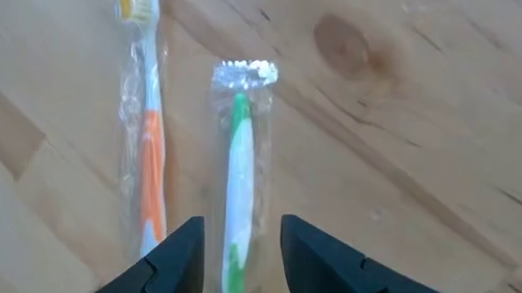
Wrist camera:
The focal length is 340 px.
Compute the up-down displacement of the toothbrush at 242,152 from the gripper's pointing axis in the gripper frame. Report lengths in cm. Just the number. Positive means down. Answer: -1.3
What's the depth of the toothbrush at 242,152 in this frame? Report lengths in cm. Just the number. Answer: 14.1
